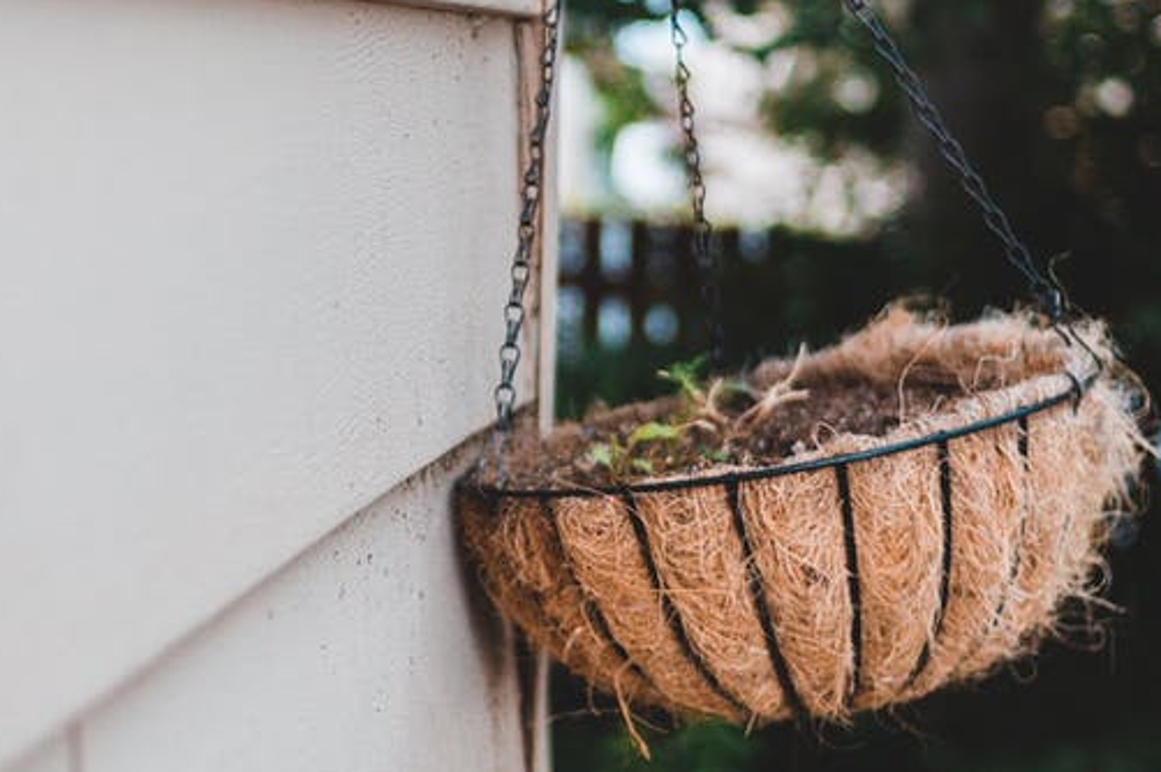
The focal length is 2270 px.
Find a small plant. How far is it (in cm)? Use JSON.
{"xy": [692, 424], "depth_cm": 119.3}
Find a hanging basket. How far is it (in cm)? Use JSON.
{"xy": [826, 525], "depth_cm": 97.8}
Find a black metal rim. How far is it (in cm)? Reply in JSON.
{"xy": [792, 468], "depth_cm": 97.2}
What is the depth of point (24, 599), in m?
0.691
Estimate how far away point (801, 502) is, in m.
0.976
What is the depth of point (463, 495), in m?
1.093
